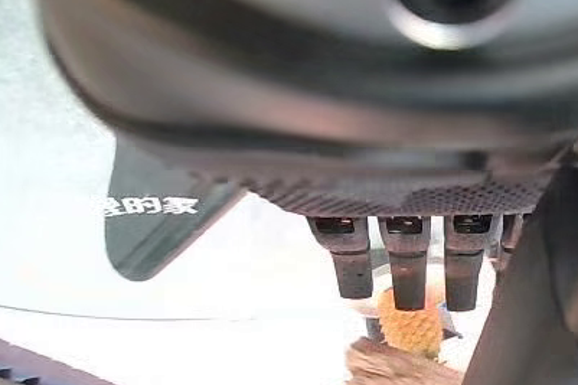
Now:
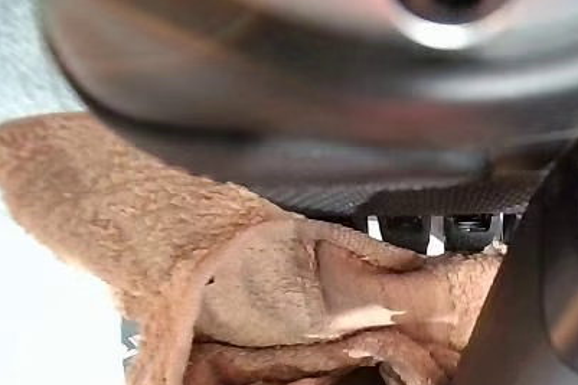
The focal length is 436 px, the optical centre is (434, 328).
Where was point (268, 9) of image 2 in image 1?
on the gripper
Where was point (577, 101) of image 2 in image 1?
on the gripper
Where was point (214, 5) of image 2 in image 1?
on the gripper
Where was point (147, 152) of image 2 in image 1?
on the gripper
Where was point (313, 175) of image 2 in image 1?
on the gripper
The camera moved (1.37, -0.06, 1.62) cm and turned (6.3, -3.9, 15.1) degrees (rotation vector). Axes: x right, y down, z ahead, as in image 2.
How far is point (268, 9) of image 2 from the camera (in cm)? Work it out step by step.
Match in image 1: it moves with the camera, so can't triangulate
Depth by eye ≈ 4.2 cm
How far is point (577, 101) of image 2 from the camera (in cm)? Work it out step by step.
Match in image 1: it moves with the camera, so can't triangulate
Depth by eye ≈ 4.8 cm
